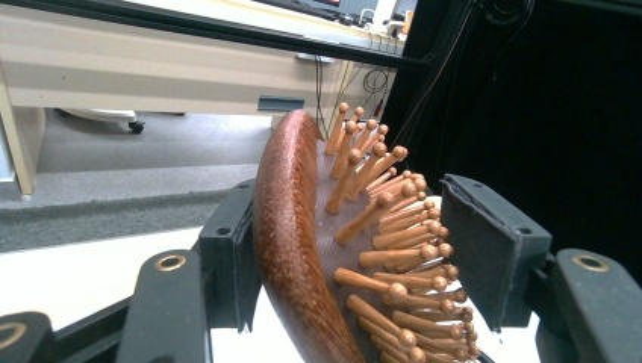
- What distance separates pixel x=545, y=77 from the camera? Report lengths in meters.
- 1.103 meters from the camera.
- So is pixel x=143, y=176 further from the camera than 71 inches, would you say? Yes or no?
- no
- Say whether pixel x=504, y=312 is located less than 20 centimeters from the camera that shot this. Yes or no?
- yes
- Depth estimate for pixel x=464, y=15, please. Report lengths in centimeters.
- About 113.2 centimeters from the camera.
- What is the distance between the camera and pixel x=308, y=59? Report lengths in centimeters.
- About 134.2 centimeters from the camera.
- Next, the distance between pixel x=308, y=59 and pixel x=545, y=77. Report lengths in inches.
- They're about 33.9 inches apart.
